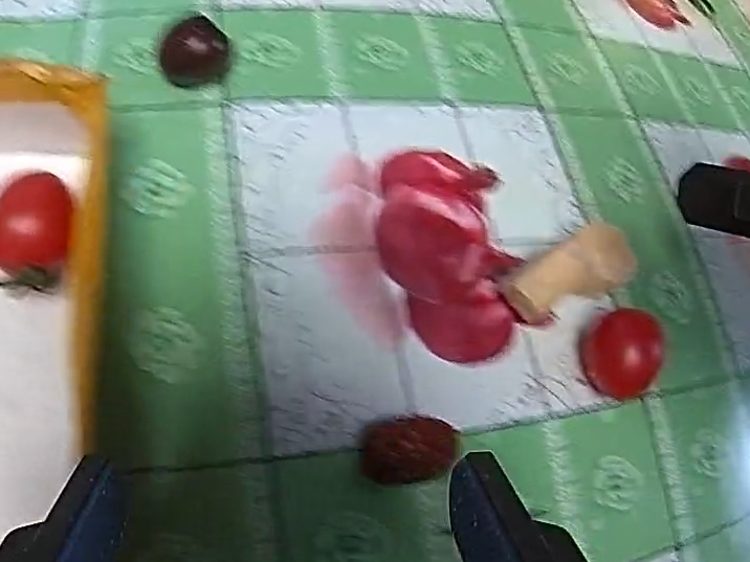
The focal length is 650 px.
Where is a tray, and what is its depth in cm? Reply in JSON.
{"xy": [91, 282], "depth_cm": 15.8}
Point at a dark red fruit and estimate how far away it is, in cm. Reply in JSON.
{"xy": [409, 449], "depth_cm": 17.7}
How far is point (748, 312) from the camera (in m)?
0.243
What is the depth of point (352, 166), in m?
0.237
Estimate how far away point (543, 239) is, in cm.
23.8
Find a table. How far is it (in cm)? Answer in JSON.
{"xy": [213, 197], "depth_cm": 22.3}
